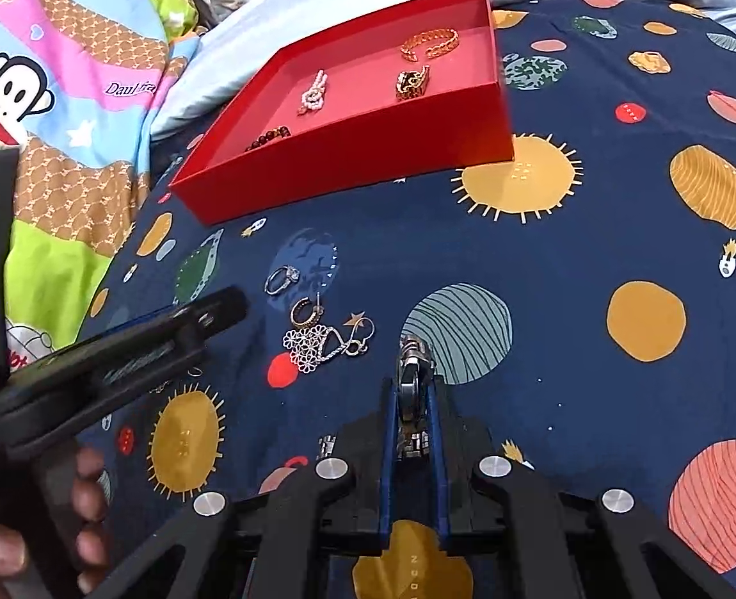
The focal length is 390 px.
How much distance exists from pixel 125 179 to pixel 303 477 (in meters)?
0.54

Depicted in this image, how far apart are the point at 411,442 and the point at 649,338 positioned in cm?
9.8

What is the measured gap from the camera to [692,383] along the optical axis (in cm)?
10.6

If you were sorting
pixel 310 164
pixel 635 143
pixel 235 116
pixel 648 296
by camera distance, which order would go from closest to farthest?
pixel 648 296 < pixel 635 143 < pixel 310 164 < pixel 235 116

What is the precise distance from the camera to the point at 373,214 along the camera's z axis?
22.1cm

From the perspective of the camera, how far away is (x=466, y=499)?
6.7 cm

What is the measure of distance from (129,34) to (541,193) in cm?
89.0

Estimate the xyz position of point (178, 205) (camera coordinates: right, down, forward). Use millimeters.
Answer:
(-196, -94, 366)

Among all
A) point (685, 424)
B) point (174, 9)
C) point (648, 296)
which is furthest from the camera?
point (174, 9)

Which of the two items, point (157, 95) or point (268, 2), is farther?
point (268, 2)

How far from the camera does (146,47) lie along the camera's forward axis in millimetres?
608

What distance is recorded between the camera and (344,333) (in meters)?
0.19

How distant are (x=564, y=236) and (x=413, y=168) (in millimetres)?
95

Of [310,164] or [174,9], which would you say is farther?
[174,9]

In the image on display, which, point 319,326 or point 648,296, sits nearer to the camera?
point 648,296

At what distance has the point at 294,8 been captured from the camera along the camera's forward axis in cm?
57.8

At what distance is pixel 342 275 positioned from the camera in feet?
0.69

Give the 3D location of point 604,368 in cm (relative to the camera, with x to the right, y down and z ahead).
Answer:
(8.7, 2.6, 12.6)

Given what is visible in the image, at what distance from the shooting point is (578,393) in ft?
0.41

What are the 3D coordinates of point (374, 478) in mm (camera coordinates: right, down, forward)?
(1, 36, 75)

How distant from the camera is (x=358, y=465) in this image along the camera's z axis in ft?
0.26

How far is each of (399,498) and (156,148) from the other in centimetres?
60.5

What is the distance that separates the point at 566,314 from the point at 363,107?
24.5 centimetres
